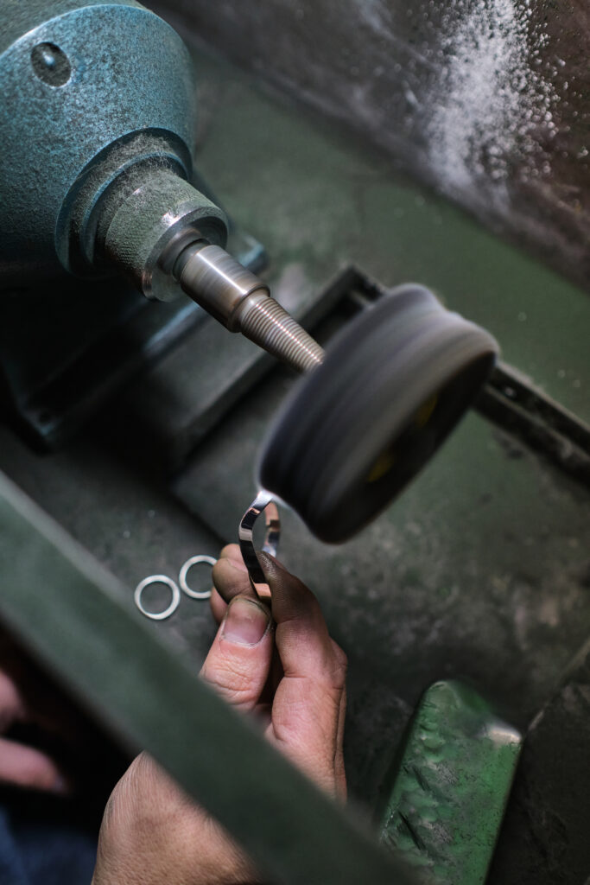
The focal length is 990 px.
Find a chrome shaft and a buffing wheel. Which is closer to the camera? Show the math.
Chrome shaft: pixel (244, 303), depth ≈ 44.0 cm
Buffing wheel: pixel (373, 410), depth ≈ 37.9 cm
Depths: 37.9 < 44.0
Closer to the camera: buffing wheel
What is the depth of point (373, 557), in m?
0.581
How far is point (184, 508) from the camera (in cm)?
57.6
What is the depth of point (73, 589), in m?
0.328
